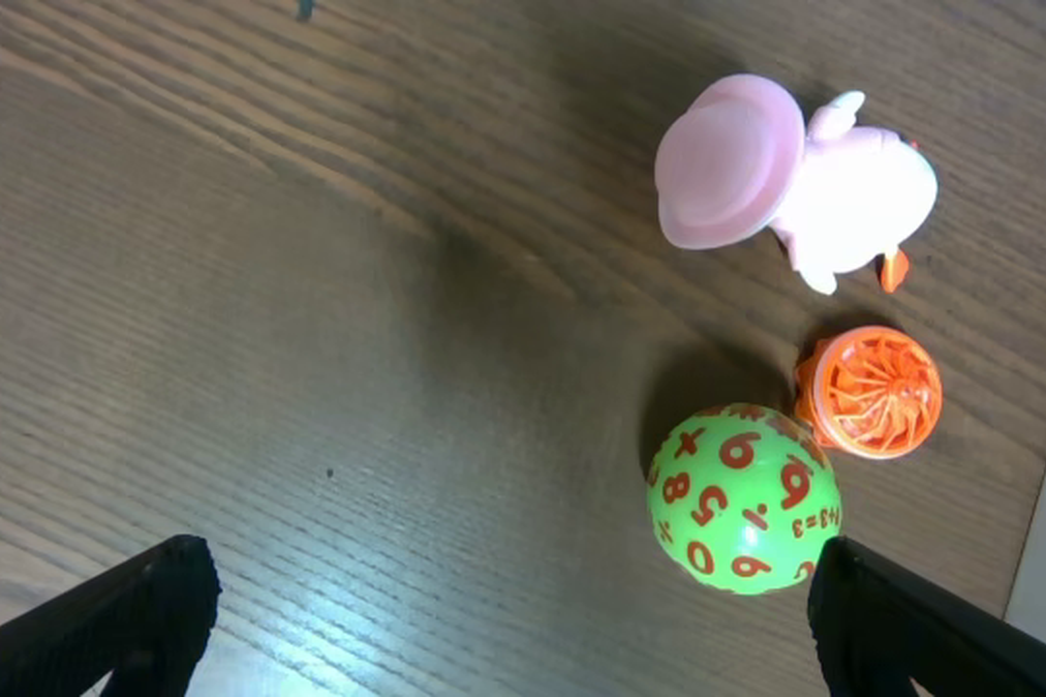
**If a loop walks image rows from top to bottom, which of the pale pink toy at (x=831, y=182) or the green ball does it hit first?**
the pale pink toy

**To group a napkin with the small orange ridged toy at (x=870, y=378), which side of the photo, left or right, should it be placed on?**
right

